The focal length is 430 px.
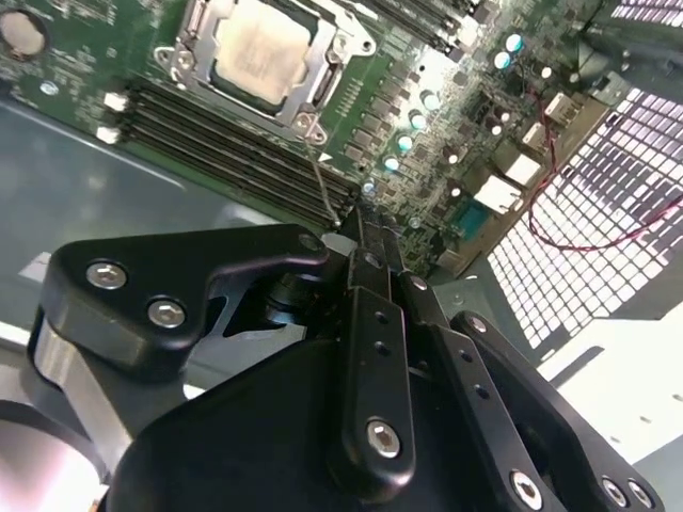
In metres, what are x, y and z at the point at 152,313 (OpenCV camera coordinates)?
(-0.030, 0.010, 0.069)

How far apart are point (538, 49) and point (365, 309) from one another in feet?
0.667

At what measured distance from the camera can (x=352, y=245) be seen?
13.3 cm

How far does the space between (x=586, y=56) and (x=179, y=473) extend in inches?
10.37

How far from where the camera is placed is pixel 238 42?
21.4 centimetres

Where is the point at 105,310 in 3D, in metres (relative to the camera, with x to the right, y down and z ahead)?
(-0.036, 0.009, 0.065)

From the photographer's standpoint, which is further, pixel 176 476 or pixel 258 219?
pixel 258 219

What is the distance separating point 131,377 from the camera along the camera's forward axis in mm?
67

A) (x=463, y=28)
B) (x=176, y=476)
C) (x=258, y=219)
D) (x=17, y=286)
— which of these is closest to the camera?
(x=176, y=476)

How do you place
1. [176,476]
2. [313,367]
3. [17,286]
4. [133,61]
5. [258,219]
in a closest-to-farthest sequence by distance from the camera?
[176,476], [313,367], [133,61], [258,219], [17,286]

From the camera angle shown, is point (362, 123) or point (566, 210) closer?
point (566, 210)

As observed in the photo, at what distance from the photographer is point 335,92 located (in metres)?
0.234

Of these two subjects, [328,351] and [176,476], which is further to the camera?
[328,351]

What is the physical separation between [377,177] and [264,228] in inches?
6.61

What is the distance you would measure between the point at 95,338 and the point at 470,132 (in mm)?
229

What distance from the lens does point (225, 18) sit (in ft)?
0.686

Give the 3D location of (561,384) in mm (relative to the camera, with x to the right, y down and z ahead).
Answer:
(89, 52, 168)

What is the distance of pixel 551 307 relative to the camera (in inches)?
7.47

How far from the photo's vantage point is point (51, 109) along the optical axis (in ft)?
0.787

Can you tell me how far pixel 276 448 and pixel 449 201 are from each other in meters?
0.233

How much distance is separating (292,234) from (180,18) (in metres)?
0.171

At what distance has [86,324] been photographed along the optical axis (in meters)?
0.066

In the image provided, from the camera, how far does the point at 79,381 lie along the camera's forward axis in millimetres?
68
